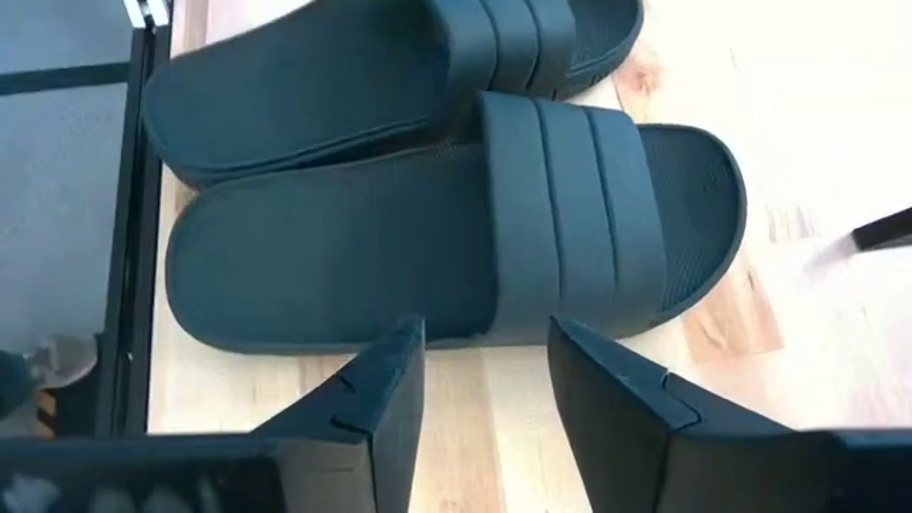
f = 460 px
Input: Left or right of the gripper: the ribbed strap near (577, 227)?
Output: right
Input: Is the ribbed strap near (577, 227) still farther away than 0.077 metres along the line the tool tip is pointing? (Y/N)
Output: N
